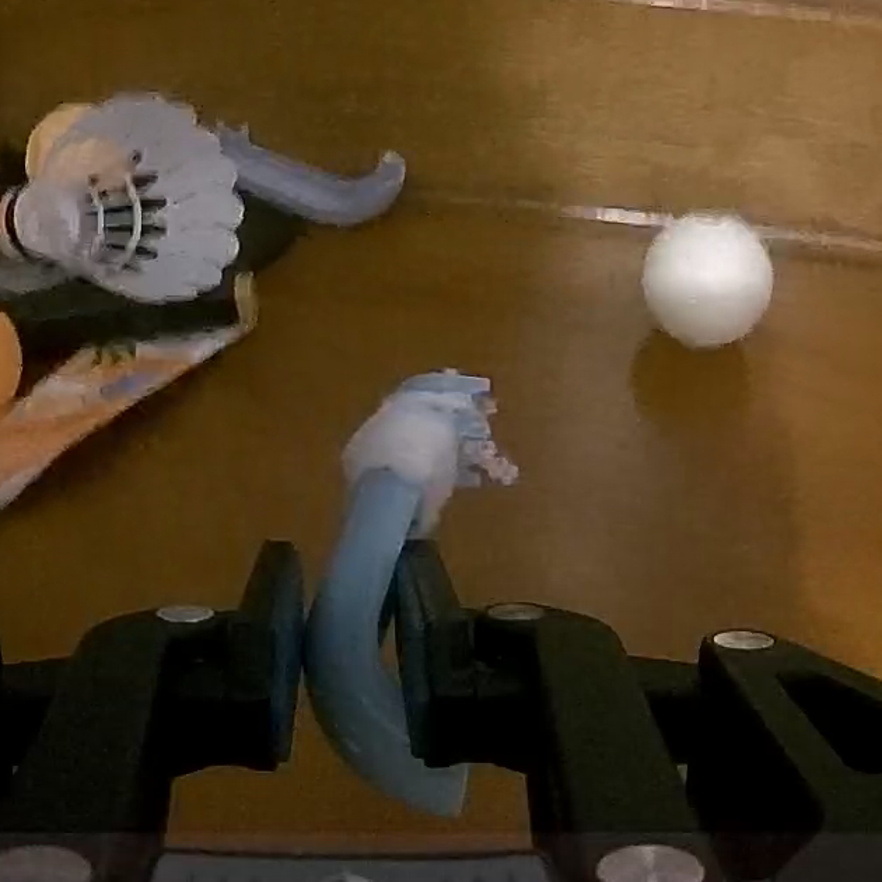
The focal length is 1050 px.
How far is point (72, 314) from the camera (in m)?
0.31
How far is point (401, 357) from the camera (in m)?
0.31
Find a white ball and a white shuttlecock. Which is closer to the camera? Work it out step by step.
White ball: pixel (706, 275), depth ≈ 28.6 cm
White shuttlecock: pixel (130, 199), depth ≈ 32.9 cm
Depths: 28.6 < 32.9
Closer: white ball
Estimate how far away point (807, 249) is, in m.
0.34
